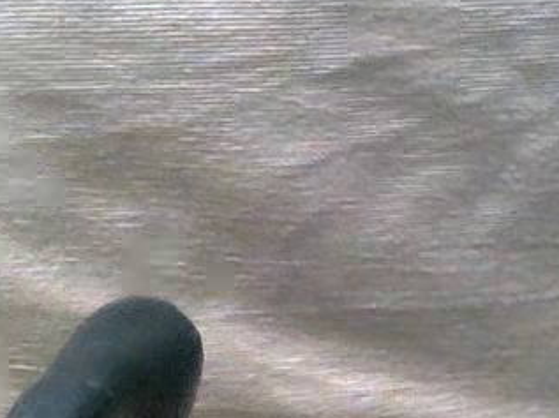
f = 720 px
The z-distance from the camera to point (313,281) is 27 centimeters.
In camera coordinates, the beige cloth near (311,168) has a depth of 26 centimeters.
Along the camera's viewing axis, point (52,184) is 26 centimeters out.
Measured from the camera, point (512,194) is 26 centimeters away.
The direct distance between the beige cloth near (311,168) and point (307,104) works out to 2 centimeters.
Point (461,48) is at a depth of 23 centimeters.
The estimated depth of point (462,67) from the camera is 24 centimeters.
The estimated depth of point (307,104) from the camera is 24 centimeters.
